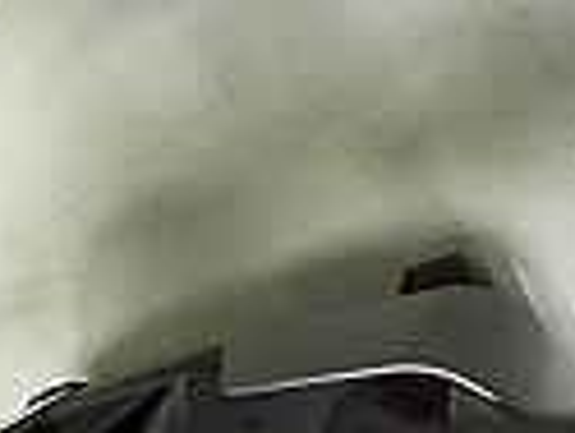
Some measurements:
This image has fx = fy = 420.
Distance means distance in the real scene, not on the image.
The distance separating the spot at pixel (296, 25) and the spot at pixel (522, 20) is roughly 10 in.
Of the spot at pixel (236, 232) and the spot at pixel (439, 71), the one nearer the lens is the spot at pixel (439, 71).
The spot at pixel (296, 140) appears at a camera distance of 21 in.
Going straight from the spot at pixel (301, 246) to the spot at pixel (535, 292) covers 10 in.
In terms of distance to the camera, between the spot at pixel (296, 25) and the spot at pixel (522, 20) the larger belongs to the spot at pixel (296, 25).
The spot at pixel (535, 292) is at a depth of 17 in.
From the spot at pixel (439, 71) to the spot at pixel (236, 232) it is 12 in.
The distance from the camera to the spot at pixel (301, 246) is 21 in.
